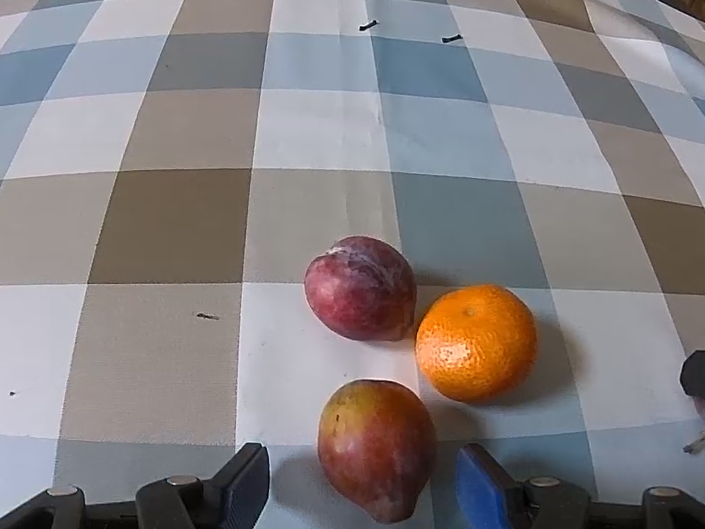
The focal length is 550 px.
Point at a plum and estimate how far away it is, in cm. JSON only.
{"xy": [361, 288], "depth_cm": 17.6}
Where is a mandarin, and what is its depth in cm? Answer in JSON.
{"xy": [476, 341], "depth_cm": 16.9}
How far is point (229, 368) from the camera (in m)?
0.19
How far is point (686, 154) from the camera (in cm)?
29.8
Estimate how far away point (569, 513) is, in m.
0.09
